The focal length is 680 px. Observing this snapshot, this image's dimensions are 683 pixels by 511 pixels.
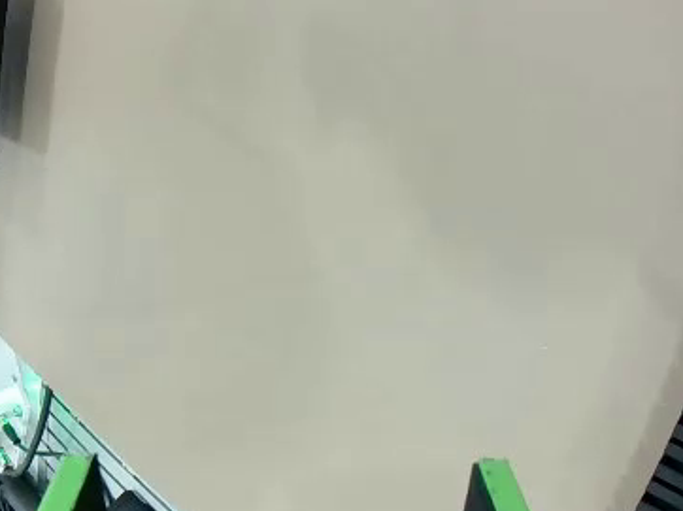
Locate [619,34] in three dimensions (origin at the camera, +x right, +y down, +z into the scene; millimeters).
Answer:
(104, -82, 228)

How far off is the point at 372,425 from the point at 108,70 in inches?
11.35

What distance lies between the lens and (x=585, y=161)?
242 mm

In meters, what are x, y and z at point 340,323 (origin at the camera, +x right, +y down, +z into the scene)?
(0.000, 0.032, 0.323)

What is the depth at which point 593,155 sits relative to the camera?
9.46 inches

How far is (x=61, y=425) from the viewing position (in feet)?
2.635

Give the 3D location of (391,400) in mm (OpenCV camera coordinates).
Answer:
(24, 67, 309)

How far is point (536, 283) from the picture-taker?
25.9 centimetres

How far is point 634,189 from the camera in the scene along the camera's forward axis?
9.13 inches

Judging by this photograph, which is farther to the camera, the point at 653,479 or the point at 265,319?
the point at 265,319

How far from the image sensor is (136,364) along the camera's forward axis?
0.435 m

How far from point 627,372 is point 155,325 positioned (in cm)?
28.8

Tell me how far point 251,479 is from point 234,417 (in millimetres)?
38

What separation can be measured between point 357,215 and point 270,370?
0.336 feet

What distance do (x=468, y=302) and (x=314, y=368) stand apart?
0.315ft

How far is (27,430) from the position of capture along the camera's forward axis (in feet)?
2.704

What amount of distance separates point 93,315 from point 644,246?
37.6 centimetres

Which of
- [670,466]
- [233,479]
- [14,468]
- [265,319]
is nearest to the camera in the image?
[670,466]

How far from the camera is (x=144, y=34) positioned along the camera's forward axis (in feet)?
1.300

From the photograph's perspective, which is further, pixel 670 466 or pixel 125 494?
pixel 125 494

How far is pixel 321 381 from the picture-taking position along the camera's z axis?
0.334m

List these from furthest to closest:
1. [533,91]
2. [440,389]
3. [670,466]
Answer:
[440,389] → [533,91] → [670,466]
